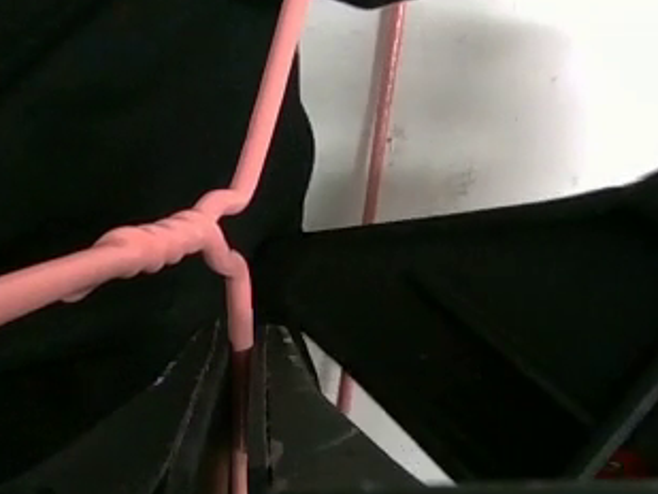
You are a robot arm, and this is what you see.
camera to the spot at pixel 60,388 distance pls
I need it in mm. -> 182 millimeters.
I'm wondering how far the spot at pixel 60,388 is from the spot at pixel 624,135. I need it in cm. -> 21.8 centimeters.
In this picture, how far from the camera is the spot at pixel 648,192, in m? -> 0.151 meters.
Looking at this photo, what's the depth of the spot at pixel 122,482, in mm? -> 77 millimeters.
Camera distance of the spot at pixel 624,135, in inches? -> 12.0 inches.
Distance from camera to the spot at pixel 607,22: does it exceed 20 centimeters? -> Yes.
